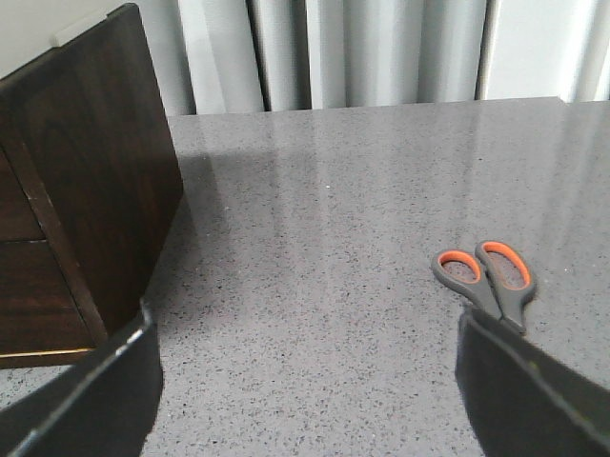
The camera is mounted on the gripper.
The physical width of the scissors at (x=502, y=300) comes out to 3.0 inches.
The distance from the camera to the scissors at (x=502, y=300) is 14.2 inches.
